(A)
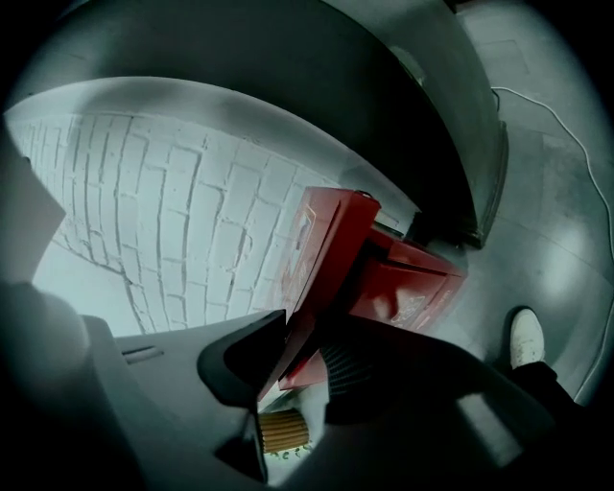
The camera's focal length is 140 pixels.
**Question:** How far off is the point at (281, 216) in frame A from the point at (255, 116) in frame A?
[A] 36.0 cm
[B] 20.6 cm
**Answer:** [B] 20.6 cm

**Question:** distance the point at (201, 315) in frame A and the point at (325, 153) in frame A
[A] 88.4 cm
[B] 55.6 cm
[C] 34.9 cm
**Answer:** [B] 55.6 cm

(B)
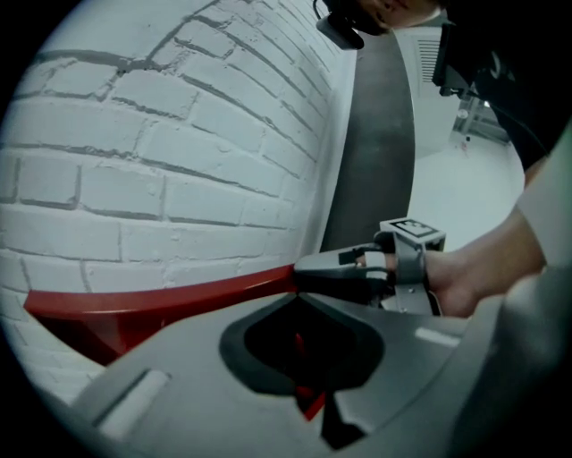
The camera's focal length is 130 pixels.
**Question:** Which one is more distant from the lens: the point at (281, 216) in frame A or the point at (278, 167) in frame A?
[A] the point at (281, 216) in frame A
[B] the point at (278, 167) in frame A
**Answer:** [A] the point at (281, 216) in frame A

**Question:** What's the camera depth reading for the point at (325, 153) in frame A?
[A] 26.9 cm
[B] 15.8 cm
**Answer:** [A] 26.9 cm

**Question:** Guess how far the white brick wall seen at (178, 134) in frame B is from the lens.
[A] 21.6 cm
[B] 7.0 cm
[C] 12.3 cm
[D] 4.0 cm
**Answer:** [C] 12.3 cm

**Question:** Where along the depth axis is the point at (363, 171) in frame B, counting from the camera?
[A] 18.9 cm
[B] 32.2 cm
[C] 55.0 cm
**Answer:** [B] 32.2 cm

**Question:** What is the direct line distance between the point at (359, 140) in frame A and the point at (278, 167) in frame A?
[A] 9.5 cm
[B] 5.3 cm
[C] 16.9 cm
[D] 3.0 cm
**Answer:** [C] 16.9 cm

